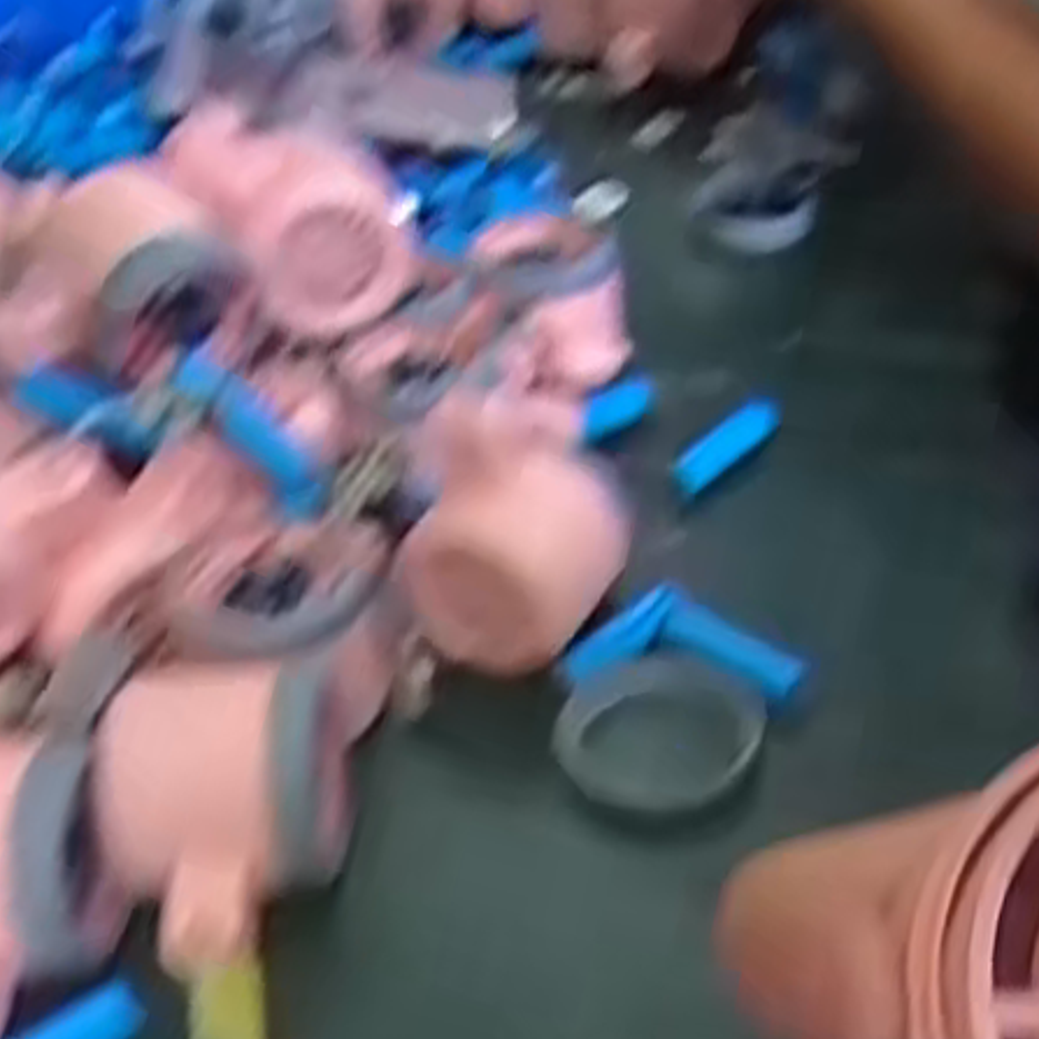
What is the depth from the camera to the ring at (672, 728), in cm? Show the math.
Opposite edges: (551, 738), (765, 738)
Physical size across the line of sight ≈ 6.3 cm
Apparent size = 765 - 551 = 214 px
Focal length ≈ 1530 px
Distance = focal length * physical size / apparent size = 1530 * 6.3 / 214 = 45.0 cm
